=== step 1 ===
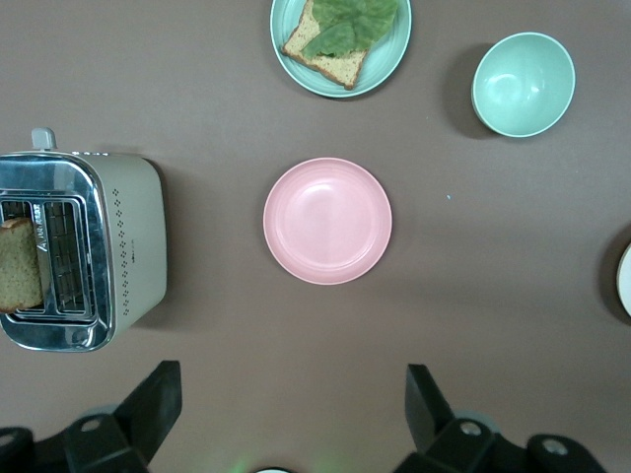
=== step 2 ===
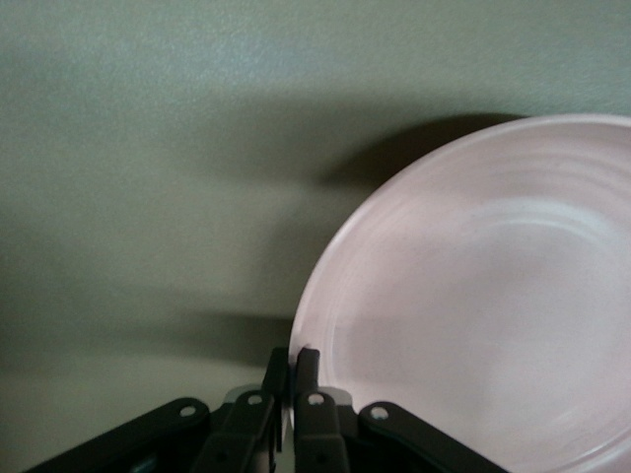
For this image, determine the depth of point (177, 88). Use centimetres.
13.8
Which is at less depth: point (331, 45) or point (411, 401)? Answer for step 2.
point (331, 45)
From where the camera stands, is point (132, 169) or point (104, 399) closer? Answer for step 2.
point (132, 169)
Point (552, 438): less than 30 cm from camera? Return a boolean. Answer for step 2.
True
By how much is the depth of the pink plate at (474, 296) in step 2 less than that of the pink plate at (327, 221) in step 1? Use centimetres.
44.9
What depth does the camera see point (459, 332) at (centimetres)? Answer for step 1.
63.7
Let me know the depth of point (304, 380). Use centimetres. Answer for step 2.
13.4
